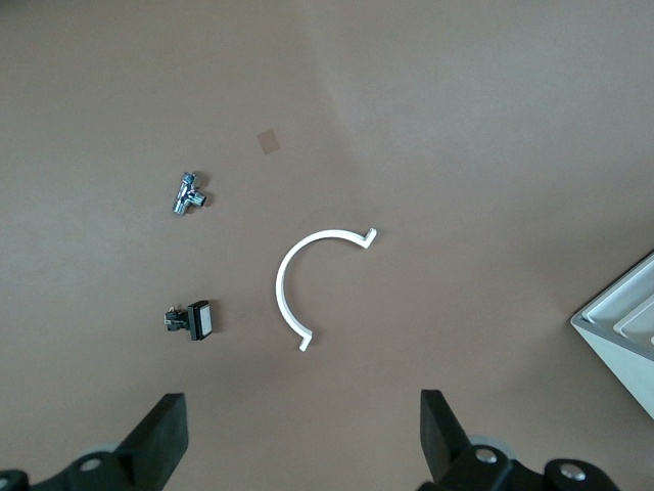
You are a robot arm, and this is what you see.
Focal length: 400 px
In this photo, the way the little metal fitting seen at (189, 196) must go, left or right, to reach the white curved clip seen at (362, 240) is right.
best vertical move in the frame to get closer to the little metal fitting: up
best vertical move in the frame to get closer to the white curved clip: up
